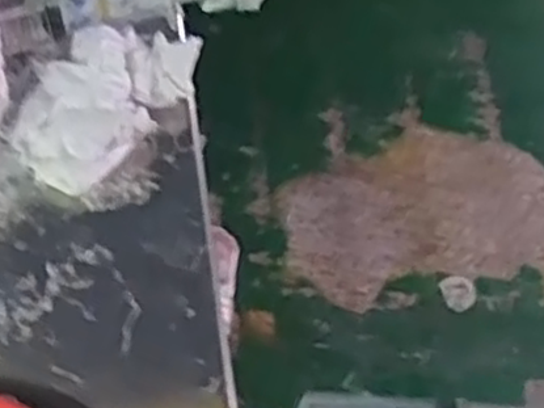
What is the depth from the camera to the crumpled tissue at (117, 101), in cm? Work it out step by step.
Opposite edges: (42, 184), (193, 37)
Actual size parallel to the image plane ≈ 8.2 cm
Size in the image = sqrt((193 - 42)^2 + (184 - 37)^2) = 211 px
Focal length ≈ 920 px
Depth = focal length * actual size / size in the image = 920 * 8.2 / 211 = 35.8 cm
